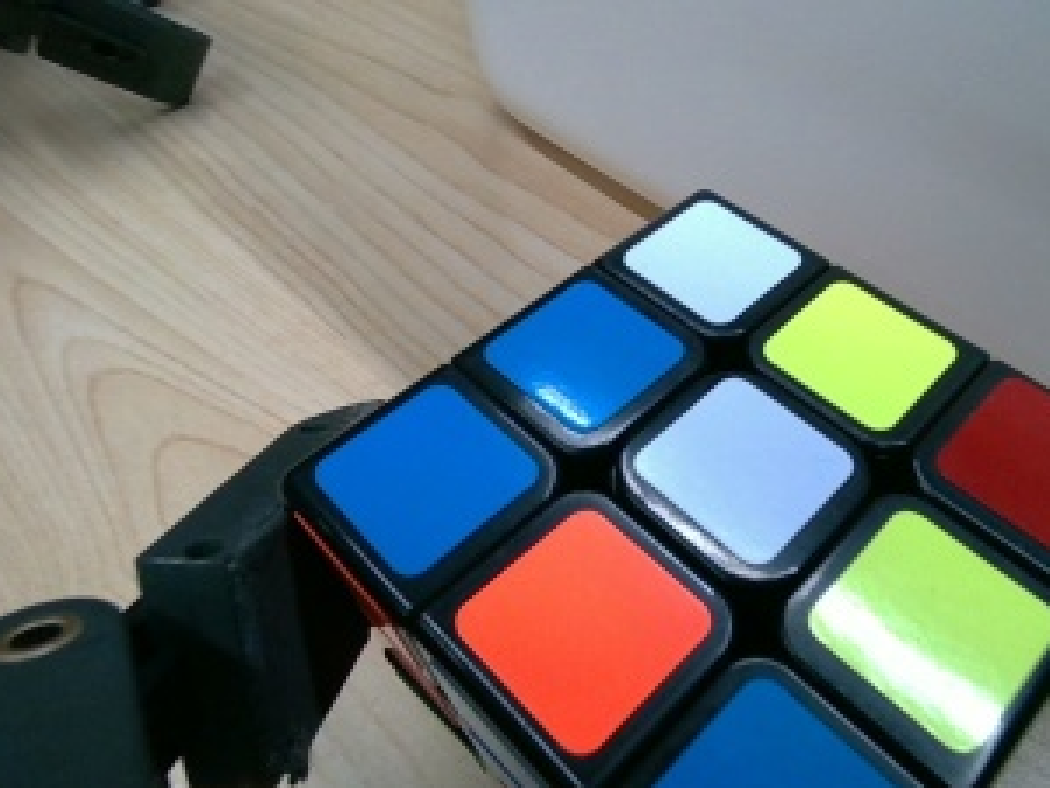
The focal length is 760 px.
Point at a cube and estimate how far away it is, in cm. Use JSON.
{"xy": [736, 527], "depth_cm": 6.9}
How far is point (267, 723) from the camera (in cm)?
7.1
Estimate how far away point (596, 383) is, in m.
0.08
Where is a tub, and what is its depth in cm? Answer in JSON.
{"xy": [978, 194], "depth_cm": 12.1}
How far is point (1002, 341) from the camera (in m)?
0.14
